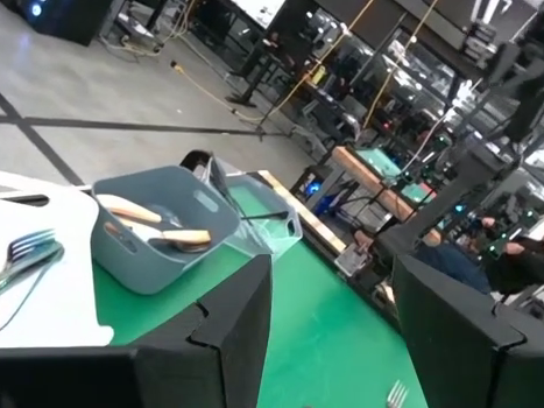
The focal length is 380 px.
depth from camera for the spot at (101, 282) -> 0.447 m
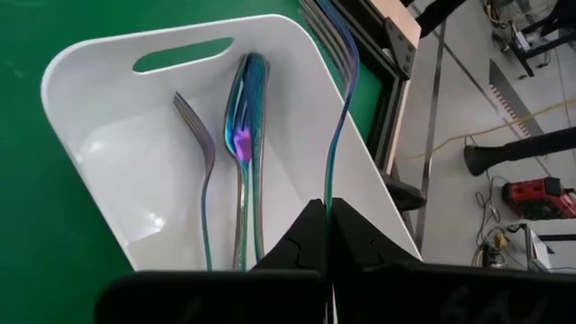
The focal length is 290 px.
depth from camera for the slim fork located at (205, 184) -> 0.193 m
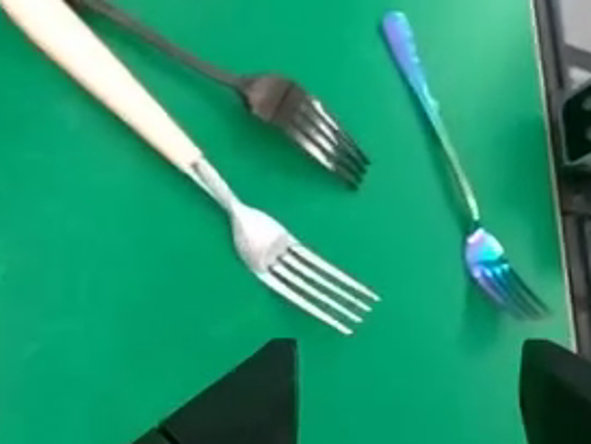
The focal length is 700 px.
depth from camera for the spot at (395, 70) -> 0.360 m
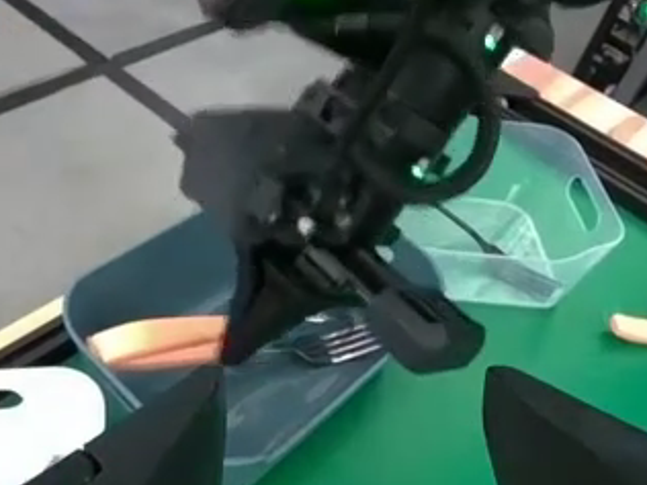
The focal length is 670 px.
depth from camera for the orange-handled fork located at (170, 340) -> 0.351 m
